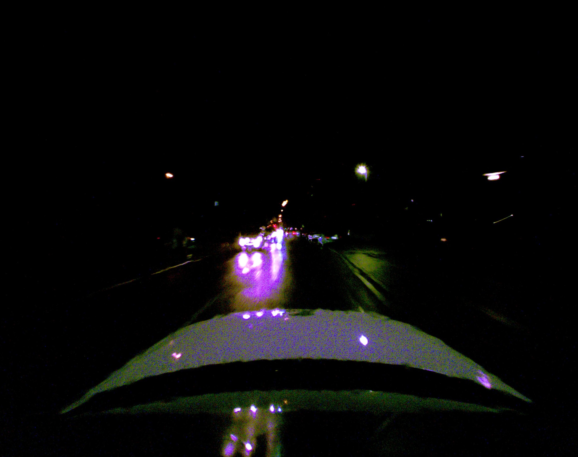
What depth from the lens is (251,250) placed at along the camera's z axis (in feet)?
56.9

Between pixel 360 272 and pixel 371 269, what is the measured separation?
592 mm

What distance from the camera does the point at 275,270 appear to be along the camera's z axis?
831cm

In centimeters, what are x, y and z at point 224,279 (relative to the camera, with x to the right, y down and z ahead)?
(-218, 165, 689)

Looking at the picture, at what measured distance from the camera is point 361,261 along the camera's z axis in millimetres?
10227

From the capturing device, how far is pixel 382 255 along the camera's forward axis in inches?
507

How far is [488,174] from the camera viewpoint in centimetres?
1380

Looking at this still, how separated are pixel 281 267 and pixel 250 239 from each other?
9.24m

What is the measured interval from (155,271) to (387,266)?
9.17m

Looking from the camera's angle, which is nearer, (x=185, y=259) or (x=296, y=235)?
(x=185, y=259)

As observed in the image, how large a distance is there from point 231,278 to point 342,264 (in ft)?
15.8

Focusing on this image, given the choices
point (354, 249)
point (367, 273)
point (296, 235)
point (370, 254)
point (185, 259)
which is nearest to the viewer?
point (367, 273)

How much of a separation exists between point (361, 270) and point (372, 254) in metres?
5.61

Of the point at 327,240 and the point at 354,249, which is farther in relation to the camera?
the point at 327,240

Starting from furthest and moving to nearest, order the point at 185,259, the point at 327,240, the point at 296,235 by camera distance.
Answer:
the point at 296,235 → the point at 327,240 → the point at 185,259

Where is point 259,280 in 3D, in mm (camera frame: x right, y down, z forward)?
(-1052, 1644, 6810)

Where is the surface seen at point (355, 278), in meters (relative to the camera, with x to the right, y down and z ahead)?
(1.93, 1.58, 6.74)

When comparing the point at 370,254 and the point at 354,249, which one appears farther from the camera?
the point at 354,249

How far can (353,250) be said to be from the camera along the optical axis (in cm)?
1730

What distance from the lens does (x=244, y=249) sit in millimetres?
17253

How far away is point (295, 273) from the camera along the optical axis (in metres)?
7.54

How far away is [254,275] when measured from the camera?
745 cm

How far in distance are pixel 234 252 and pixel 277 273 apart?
8385 millimetres
